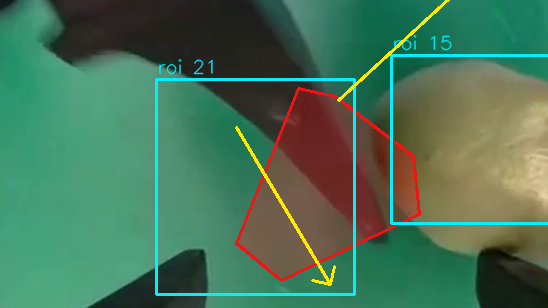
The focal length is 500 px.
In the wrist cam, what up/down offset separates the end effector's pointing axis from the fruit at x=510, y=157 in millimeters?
28 millimeters up.

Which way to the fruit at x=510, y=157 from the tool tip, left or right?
Right.

